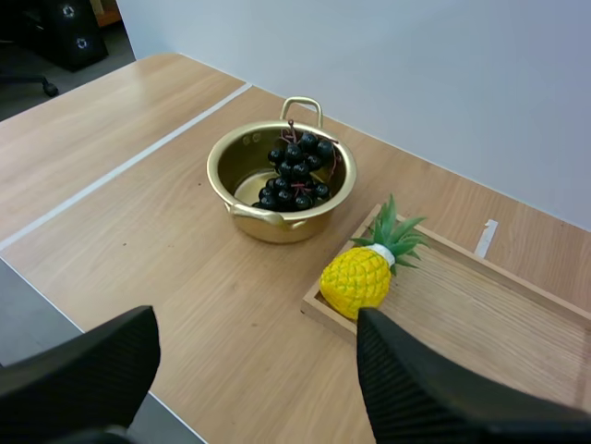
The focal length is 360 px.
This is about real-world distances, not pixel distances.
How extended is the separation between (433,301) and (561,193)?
235 mm

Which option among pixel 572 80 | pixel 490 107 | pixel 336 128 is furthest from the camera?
pixel 336 128

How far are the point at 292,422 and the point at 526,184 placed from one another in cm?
40.7

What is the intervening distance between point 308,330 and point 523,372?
201 millimetres

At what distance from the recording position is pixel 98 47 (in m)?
2.005

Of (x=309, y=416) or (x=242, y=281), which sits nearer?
(x=309, y=416)

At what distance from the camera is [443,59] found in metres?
0.426

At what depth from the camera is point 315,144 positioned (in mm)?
427

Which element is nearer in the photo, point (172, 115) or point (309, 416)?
point (309, 416)

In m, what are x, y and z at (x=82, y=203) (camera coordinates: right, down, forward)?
(-0.266, -0.027, 0.441)

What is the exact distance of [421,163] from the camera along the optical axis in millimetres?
524

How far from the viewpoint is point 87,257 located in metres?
0.391

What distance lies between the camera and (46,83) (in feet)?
5.708

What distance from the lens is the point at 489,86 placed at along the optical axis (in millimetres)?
415

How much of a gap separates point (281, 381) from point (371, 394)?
0.242 metres

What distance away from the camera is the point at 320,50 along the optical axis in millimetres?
514

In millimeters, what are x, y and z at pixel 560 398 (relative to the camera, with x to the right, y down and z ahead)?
(232, 153, 315)

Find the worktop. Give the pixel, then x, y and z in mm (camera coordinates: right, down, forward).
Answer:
(185, 306), at (-114, 82, 360)
